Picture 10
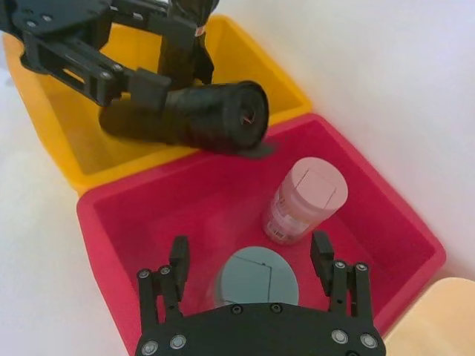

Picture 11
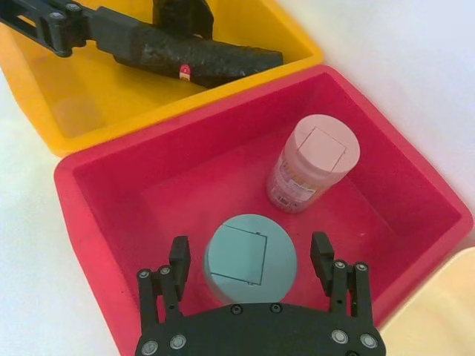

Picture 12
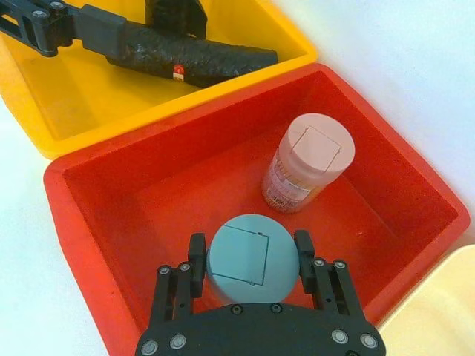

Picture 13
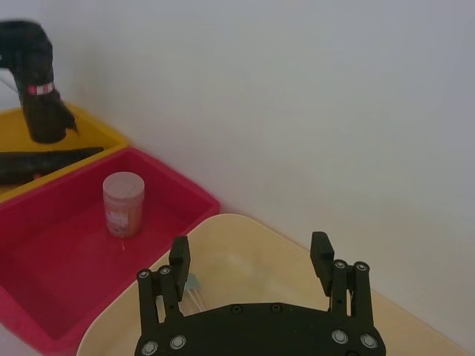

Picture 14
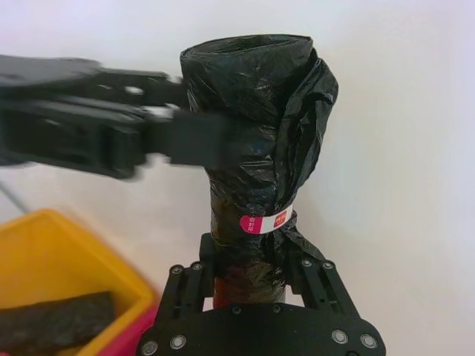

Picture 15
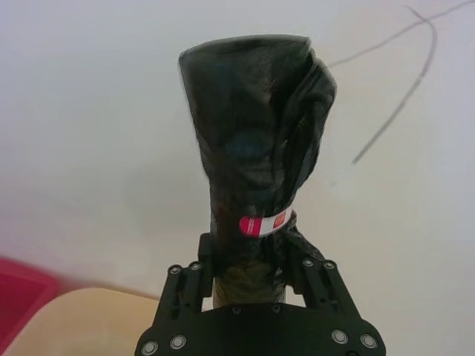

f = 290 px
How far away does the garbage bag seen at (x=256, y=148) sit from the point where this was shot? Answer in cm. About 11.4 centimeters
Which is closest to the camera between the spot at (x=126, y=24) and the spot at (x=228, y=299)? The spot at (x=228, y=299)
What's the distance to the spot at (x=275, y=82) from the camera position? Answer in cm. About 10.6 centimeters
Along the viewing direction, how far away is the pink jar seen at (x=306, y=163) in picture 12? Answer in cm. About 19.1 centimeters
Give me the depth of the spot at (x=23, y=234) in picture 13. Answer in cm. About 34.7 centimeters
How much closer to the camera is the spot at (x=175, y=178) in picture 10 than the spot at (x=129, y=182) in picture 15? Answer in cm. 4.6 centimeters
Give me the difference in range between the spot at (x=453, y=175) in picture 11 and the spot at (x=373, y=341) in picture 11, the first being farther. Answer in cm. About 13.2 centimeters
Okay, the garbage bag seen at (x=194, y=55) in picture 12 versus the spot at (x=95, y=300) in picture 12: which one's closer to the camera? The spot at (x=95, y=300) in picture 12
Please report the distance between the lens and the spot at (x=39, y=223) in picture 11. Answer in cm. About 21.9 centimeters
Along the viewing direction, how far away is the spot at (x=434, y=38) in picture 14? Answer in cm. About 14.6 centimeters
